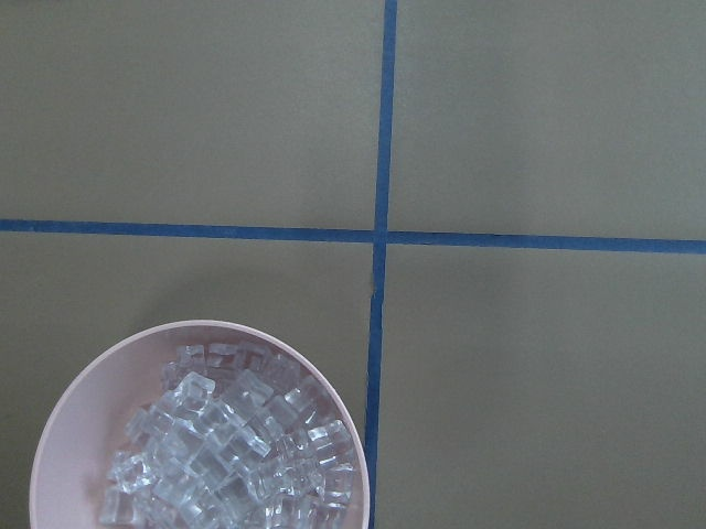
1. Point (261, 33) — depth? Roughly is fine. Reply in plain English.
It's roughly 43 cm from the lens.
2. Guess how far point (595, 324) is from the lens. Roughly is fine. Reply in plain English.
Looks like 39 cm.
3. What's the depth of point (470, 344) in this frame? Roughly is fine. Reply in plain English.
It's about 39 cm away.
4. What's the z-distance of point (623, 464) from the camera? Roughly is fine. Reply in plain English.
The camera is 37 cm from point (623, 464).
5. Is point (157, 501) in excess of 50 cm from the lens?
no
